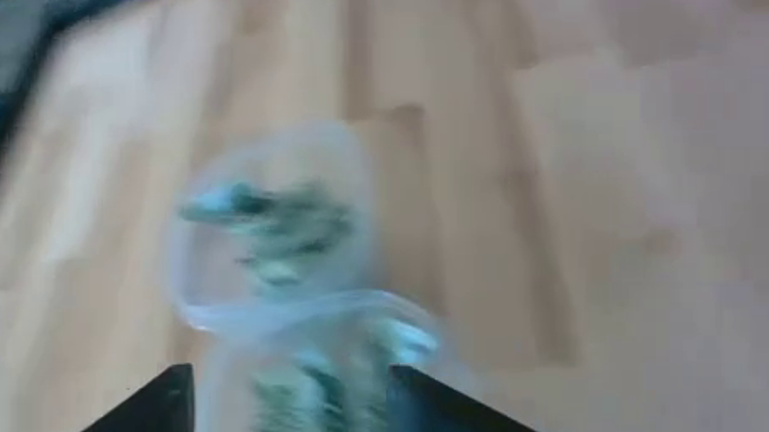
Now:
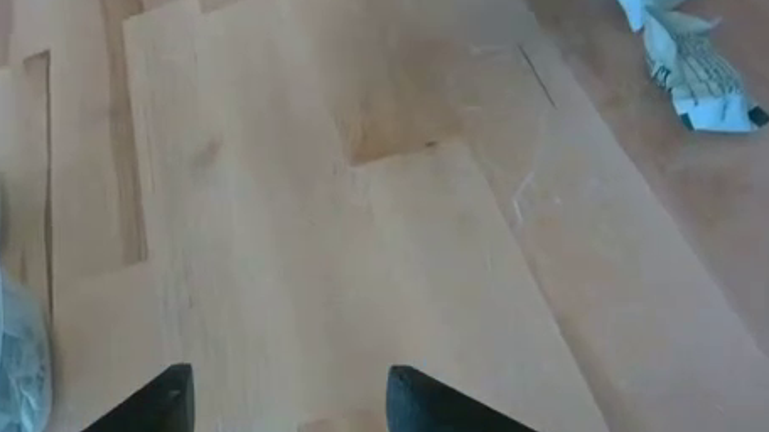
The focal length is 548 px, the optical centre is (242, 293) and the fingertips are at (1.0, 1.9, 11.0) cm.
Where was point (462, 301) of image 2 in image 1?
out of view
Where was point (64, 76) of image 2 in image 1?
[443, 135]
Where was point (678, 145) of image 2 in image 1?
out of view
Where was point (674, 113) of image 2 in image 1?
out of view
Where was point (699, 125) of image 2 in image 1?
out of view
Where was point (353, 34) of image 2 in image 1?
out of view
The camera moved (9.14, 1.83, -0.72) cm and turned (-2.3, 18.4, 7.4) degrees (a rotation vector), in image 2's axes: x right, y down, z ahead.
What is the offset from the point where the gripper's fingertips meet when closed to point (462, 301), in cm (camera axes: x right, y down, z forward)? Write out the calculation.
Same point in image 1: out of view, so can't triangulate
Depth ≈ 18.0 cm
Right of the camera = (x - centre x) * depth / focal length = (462 - 242) * 18.0 / 548 = 7.2 cm
Down from the camera = (y - centre y) * depth / focal length = (301 - 293) * 18.0 / 548 = 0.3 cm
From the fingertips = (right, down, depth) - fingertips = (7.2, 0.3, 18.0) - (1.0, 1.9, 11.0) = (6.2, -1.6, 7.0) cm
Would closing now pinch that exact spot? no
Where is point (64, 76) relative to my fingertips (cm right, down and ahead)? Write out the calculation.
Same point in image 1: (443, 135)
Lens distortion: small
Without the rotation = (443, 135) rotated by (2.3, -18.4, -7.4) degrees = (238, 108)
Parallax in x = 238 - 64 = 174 px
Pixels from centre = 238 - 242 = -4 px
Depth = (focal length * move right - pixels from centre * move ahead) / parallax = (548 * 9.14 - (-4) * (-0.72)) / 174 = (5008.72 - 2.88) / 174 = 5005.84 / 174 = 28.8 cm
Right of the camera = (x - centre x) * depth / focal length = (64 - 242) * 28.8 / 548 = -9.4 cm
Down from the camera = (y - centre y) * depth / focal length = (76 - 293) * 28.8 / 548 = -11.4 cm
From the fingertips = (right, down, depth) - fingertips = (-9.4, -11.4, 28.8) - (1.0, 1.9, 11.0) = (-10.4, -13.3, 17.8) cm
Would closing now pinch that exact spot? no
